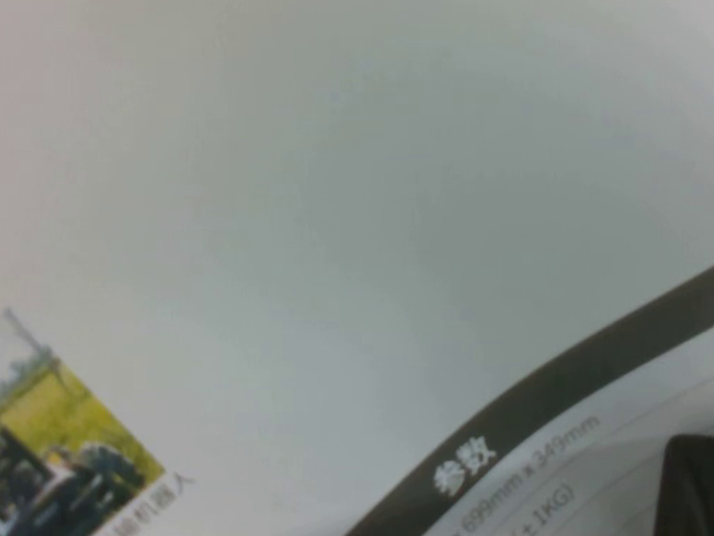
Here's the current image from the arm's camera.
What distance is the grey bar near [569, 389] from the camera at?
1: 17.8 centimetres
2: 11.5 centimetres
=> 2
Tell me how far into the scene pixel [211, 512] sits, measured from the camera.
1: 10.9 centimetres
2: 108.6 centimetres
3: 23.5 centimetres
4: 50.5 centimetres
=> 1
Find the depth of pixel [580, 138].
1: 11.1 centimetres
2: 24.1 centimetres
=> 1
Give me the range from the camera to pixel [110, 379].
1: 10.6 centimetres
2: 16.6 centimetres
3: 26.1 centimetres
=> 1
